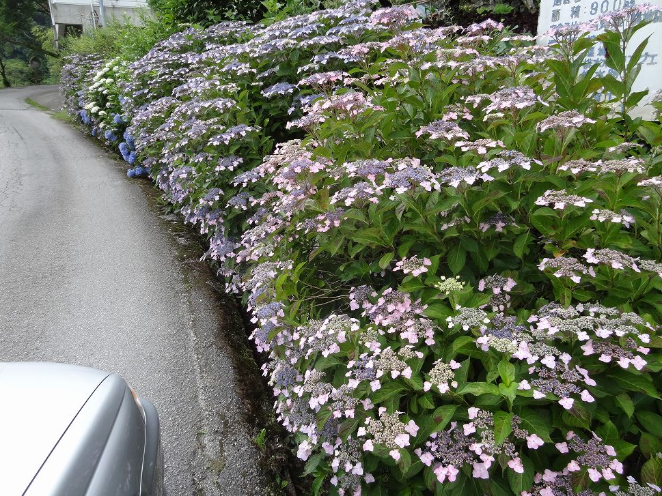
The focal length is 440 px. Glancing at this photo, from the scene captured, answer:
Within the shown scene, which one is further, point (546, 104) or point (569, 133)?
point (546, 104)

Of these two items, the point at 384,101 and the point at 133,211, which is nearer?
the point at 384,101

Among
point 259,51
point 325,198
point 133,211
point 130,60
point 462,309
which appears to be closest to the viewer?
point 462,309

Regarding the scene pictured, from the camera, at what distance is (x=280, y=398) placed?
257 centimetres

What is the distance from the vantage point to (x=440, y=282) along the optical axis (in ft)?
6.37

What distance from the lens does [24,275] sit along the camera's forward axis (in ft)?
15.8

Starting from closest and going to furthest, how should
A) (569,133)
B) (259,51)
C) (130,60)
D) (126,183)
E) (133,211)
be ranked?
1. (569,133)
2. (259,51)
3. (133,211)
4. (126,183)
5. (130,60)

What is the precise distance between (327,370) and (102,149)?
10.2 metres

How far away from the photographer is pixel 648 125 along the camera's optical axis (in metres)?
2.33

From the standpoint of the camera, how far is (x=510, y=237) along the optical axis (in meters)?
2.12

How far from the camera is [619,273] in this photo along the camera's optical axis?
5.73 feet

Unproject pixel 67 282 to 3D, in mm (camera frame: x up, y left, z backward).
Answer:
(-366, 2823, -4649)

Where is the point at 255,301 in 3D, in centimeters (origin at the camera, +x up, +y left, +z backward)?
(-33, 47, -272)

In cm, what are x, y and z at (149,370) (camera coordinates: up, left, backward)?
(-96, 141, -338)

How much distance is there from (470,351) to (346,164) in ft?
3.68

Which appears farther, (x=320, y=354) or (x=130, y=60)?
(x=130, y=60)

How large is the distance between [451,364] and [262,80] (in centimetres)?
396

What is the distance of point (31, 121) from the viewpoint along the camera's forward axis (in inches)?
554

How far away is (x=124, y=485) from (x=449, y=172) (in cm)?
192

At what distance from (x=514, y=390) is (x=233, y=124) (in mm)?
3591

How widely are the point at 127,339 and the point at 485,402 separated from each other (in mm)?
3160

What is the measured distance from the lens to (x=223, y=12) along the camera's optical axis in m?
8.69

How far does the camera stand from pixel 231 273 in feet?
13.6
